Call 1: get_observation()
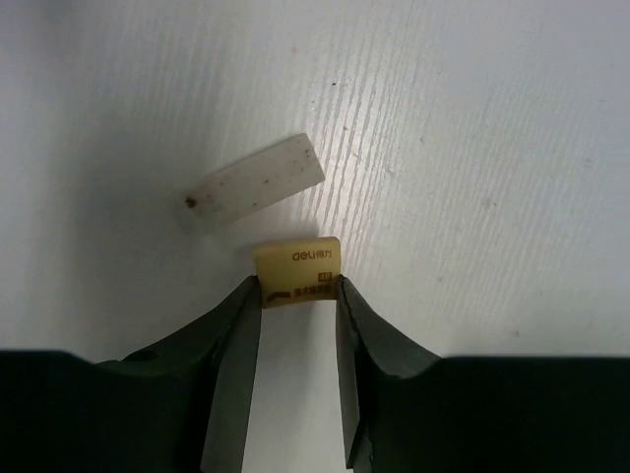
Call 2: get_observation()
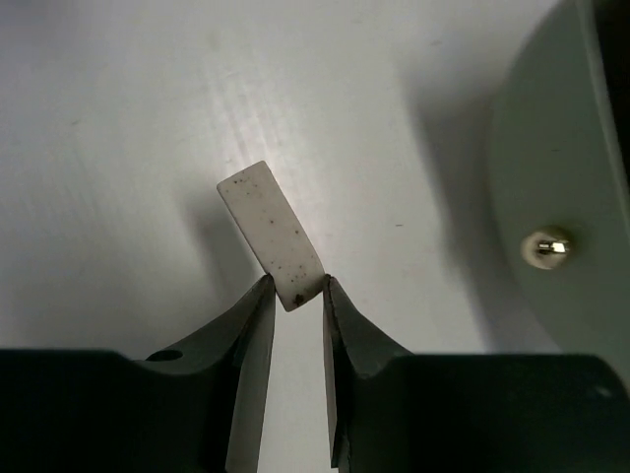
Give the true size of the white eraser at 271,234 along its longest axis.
53 millimetres
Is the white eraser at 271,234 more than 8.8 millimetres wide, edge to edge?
yep
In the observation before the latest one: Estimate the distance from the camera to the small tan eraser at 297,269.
140 millimetres
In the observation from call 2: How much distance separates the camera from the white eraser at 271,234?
140 millimetres
